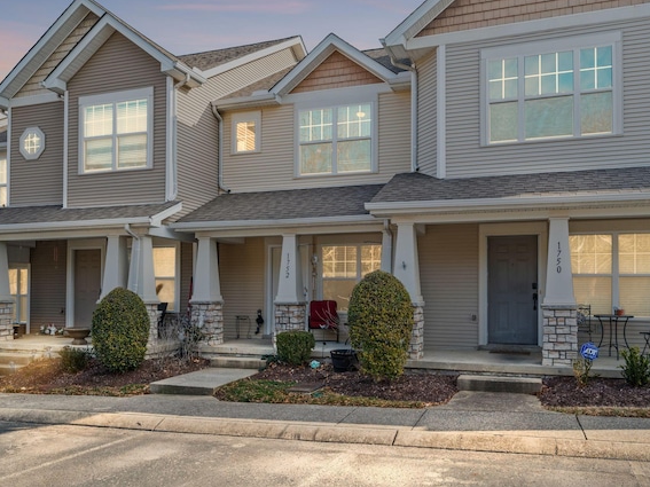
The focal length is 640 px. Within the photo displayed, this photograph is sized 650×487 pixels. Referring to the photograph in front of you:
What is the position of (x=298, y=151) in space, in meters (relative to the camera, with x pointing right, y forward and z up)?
(-0.60, 14.43, 2.08)

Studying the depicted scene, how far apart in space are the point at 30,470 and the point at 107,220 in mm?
6975

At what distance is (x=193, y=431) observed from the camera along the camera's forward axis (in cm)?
818

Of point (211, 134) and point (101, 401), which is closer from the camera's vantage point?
point (101, 401)

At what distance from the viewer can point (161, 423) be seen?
27.6ft

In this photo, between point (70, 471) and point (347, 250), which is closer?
point (70, 471)

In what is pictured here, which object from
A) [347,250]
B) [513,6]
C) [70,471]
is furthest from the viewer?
[347,250]

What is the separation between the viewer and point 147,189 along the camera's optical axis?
45.1 feet

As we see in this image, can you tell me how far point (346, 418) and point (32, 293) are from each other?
436 inches

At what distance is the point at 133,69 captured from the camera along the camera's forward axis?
13.9m

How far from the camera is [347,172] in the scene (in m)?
14.0

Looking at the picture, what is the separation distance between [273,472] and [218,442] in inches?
58.7

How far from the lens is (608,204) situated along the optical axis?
9.84m

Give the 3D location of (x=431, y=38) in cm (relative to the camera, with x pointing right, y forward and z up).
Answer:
(201, 1206, 388)

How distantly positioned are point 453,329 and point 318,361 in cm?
278

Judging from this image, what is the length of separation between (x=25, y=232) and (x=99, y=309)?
3407 mm

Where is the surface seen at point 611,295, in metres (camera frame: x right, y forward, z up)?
(5.12, 11.46, -0.92)

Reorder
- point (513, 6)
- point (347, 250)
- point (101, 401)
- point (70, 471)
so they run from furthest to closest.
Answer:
point (347, 250), point (513, 6), point (101, 401), point (70, 471)

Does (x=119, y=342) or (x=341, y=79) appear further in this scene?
(x=341, y=79)

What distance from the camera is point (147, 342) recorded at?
39.6 feet

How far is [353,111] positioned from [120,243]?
18.9ft

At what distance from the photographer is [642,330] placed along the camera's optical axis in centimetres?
1127

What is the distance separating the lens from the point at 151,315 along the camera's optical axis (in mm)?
12867
